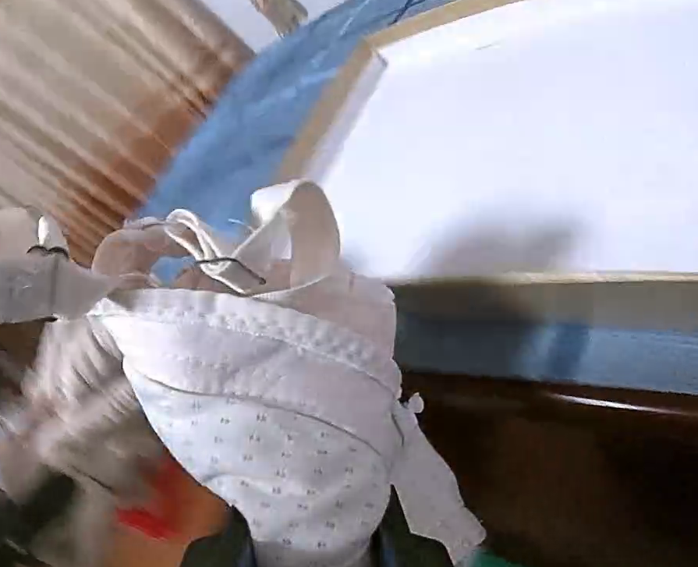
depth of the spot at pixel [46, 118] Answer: ~143.2 cm
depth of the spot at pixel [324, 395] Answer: ~8.9 cm
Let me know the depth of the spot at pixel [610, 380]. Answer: ~14.4 cm
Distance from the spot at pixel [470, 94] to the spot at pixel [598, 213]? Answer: ~13.8 cm
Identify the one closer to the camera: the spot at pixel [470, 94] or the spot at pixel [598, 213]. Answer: The spot at pixel [598, 213]
